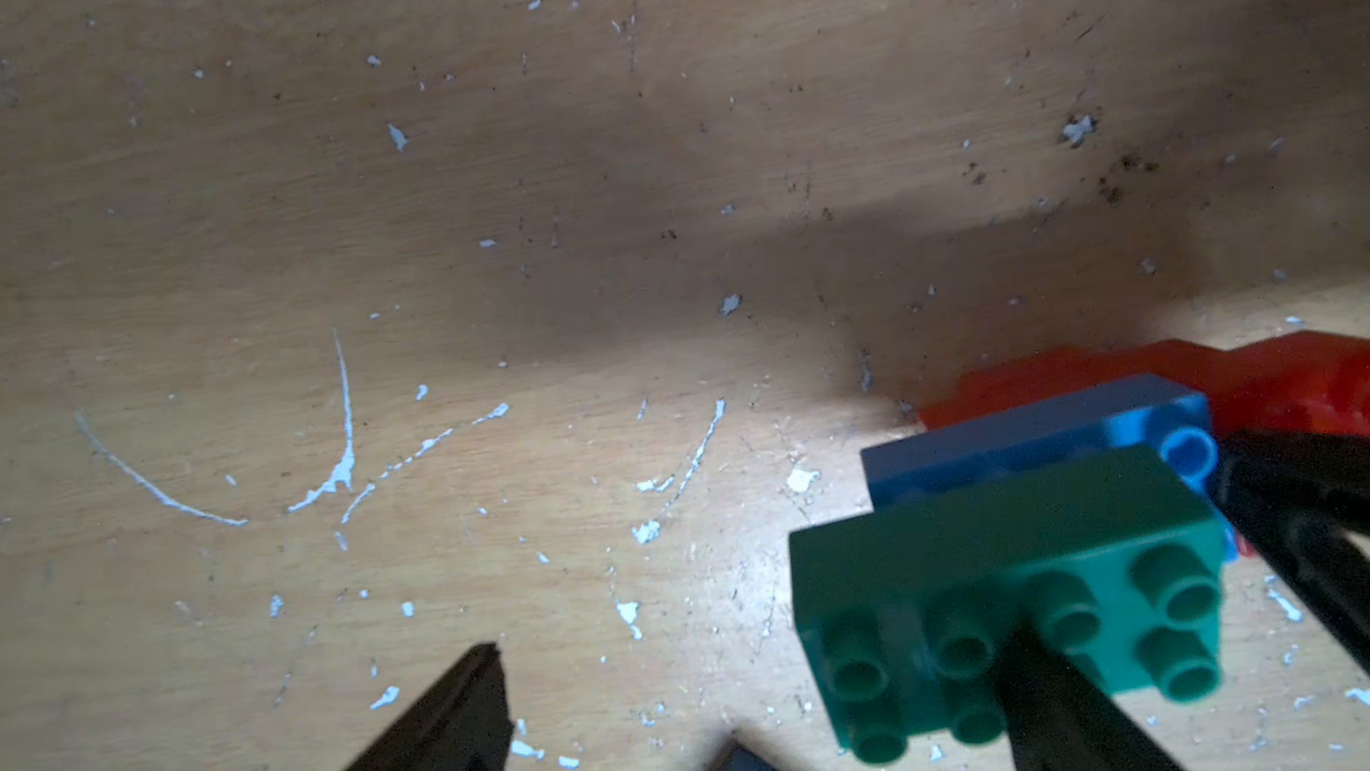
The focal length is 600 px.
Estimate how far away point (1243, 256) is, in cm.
15.4
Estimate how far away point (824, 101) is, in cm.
15.7
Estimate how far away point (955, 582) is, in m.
0.081
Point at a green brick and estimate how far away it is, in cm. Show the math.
Pixel: (1082, 545)
Opposite edges: (803, 646), (1222, 561)
Span in the image = √((1222 - 803)² + (646 - 561)²) = 428 px
Real span ≈ 5.7 cm
Distance from the camera = focal length × real span / span in the image = 600 × 5.7 / 428 = 8.0 cm
